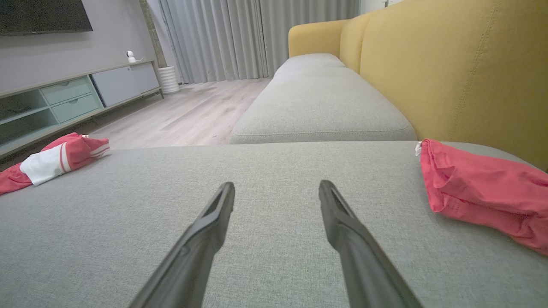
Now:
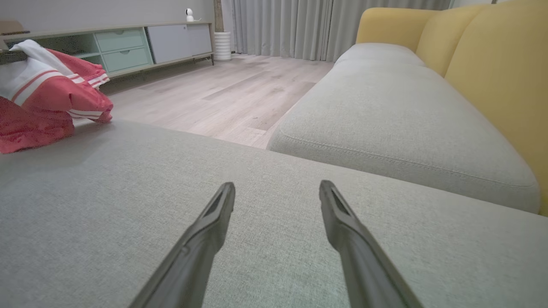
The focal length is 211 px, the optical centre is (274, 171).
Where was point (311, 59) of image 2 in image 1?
[255, 77]
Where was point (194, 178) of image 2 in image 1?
[178, 164]
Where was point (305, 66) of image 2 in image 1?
[250, 84]
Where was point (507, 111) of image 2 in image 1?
[394, 87]
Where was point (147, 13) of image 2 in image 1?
[88, 61]
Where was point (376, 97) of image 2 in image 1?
[300, 96]
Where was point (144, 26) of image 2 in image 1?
[89, 74]
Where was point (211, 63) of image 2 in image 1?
[161, 97]
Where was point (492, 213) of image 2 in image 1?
[363, 143]
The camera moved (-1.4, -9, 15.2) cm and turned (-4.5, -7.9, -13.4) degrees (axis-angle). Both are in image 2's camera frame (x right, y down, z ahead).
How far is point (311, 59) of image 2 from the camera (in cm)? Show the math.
Match in image 1: (255, 77)
Lens distortion: small
With the camera's turn undone = (255, 77) rotated by (4.5, 7.9, 13.4) degrees = (309, 58)
Disparity in x = 309 − 311 = -2 px, too small to triangulate
Estimated depth ≈ 328.9 cm
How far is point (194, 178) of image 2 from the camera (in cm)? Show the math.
Match in image 1: (178, 164)
Lens distortion: small
With the camera's turn undone = (178, 164) rotated by (4.5, 7.9, 13.4) degrees = (216, 130)
Disparity in y = 130 − 178 = -48 px
Pixels from centre = 130 − 171 = -41 px
Depth = (focal length × move down − pixels from centre × move ahead) / disparity = (211 × (-9) − (-41) × 15.2) / (-48) = (-1899 − (-623.2)) / (-48) = -1275.8 / (-48) = 26.6 cm
